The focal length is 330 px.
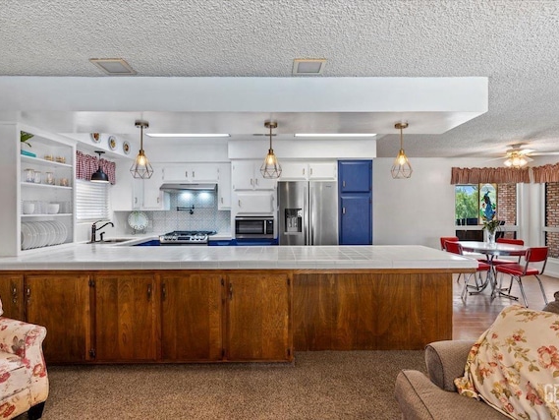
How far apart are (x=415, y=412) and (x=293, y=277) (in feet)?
4.80

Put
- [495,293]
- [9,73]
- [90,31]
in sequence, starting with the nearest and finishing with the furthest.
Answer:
[90,31] → [9,73] → [495,293]

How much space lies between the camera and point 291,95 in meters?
2.64

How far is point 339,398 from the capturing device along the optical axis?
223cm

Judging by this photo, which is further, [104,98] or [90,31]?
[104,98]

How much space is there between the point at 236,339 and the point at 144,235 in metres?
3.55

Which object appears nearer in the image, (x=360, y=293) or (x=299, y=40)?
(x=299, y=40)

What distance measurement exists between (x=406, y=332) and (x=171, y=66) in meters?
2.95

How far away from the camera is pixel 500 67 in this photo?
2.39 m

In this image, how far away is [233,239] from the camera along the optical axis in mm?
5165

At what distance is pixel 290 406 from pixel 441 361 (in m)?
1.06

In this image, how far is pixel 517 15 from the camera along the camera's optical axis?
5.73 ft

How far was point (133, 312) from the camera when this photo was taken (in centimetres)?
262

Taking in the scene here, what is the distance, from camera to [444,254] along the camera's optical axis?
3.09 m

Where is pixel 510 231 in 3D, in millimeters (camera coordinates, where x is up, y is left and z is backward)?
(-451, -4836, -6912)

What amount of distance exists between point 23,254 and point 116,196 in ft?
7.79

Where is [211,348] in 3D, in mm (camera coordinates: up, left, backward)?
(-1107, 542, -2629)

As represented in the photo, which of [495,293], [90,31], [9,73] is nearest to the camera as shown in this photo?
[90,31]

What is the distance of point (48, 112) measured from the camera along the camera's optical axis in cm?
268

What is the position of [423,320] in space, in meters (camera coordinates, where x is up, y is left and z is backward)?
(-0.99, -1.30, -2.96)

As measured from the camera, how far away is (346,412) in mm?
2076

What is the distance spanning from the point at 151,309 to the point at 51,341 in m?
0.82
